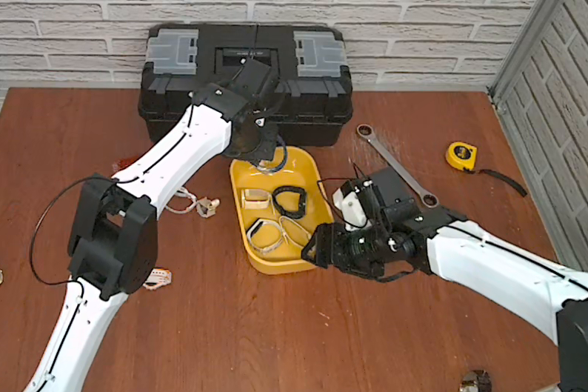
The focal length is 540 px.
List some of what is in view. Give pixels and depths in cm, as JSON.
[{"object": "dark watch near base", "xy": [475, 390], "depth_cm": 77.7}]
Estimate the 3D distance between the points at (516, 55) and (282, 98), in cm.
56.8
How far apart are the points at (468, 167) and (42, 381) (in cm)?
87.0
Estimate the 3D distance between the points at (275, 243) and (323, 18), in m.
0.490
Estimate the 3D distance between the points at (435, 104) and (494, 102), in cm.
15.7
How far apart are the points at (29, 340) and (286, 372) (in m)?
0.417
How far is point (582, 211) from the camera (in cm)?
99.5
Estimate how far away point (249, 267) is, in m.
0.947
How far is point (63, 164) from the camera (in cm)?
110.0
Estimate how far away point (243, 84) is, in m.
0.805
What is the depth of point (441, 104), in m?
1.218
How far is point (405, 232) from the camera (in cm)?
66.1
